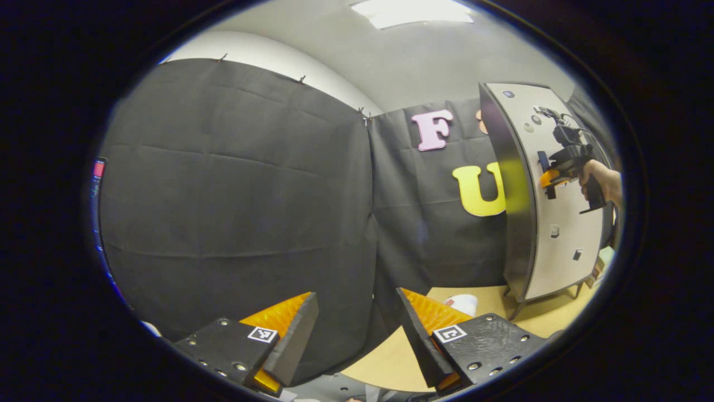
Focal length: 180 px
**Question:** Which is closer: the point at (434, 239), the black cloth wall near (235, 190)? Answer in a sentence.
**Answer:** In this photo, of the point at (434, 239) and the black cloth wall near (235, 190), the one closer to the camera is the black cloth wall near (235, 190).

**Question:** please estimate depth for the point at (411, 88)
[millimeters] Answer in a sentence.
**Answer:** The distance from the camera to the point at (411, 88) is 2097mm.

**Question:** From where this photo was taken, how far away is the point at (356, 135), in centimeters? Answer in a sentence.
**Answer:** In this image, the depth of the point at (356, 135) is roughly 118.6cm.

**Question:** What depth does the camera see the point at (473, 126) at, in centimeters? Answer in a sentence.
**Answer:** Relative to the camera, the point at (473, 126) sits at a depth of 87.3cm.

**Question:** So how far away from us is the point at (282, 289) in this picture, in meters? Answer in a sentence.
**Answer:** Measured from the camera, the point at (282, 289) is 0.587m away.

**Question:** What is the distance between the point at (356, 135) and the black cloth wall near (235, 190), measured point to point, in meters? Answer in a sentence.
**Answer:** Measured in 3D, the distance from the point at (356, 135) to the black cloth wall near (235, 190) is 0.937m.

